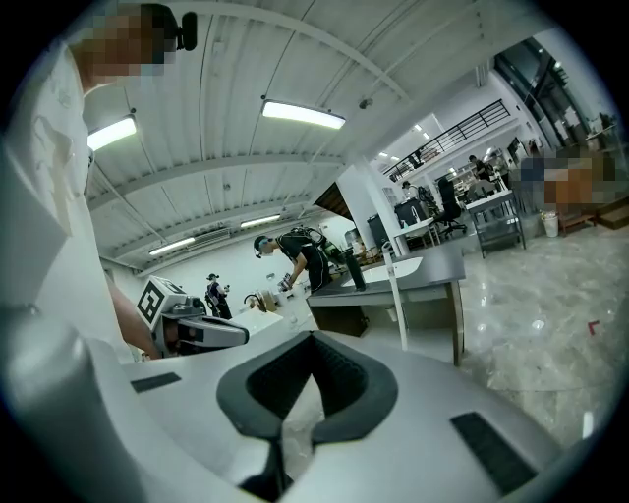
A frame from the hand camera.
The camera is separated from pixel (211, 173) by 172.0 centimetres.
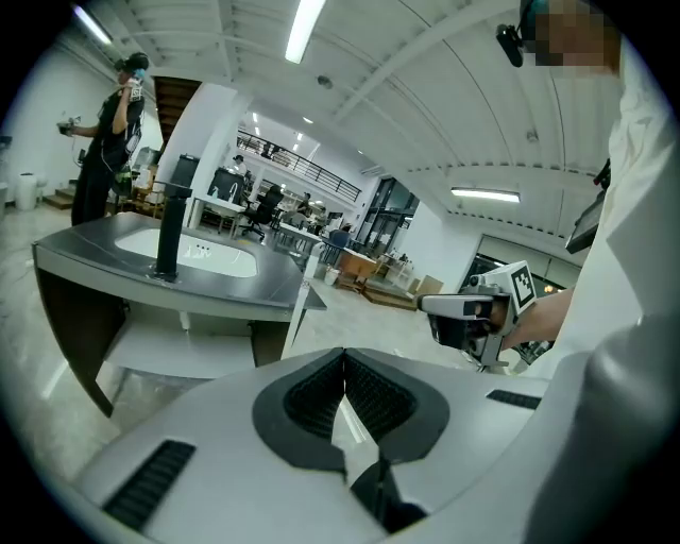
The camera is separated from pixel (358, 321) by 211.9 centimetres.
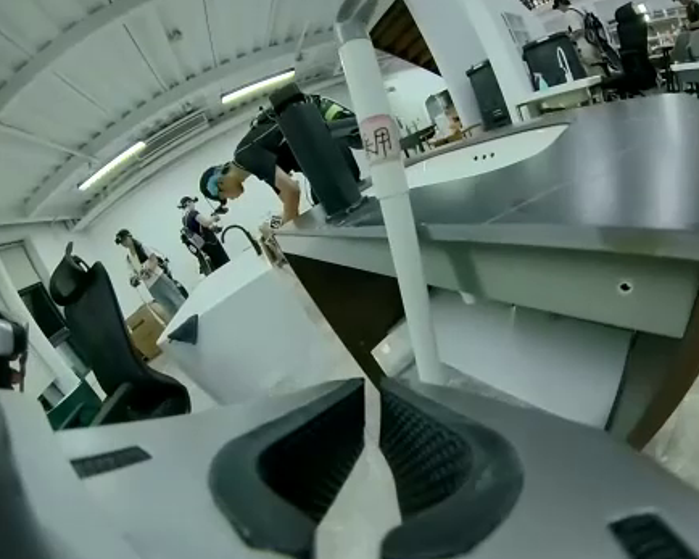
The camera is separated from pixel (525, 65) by 147.0 centimetres.
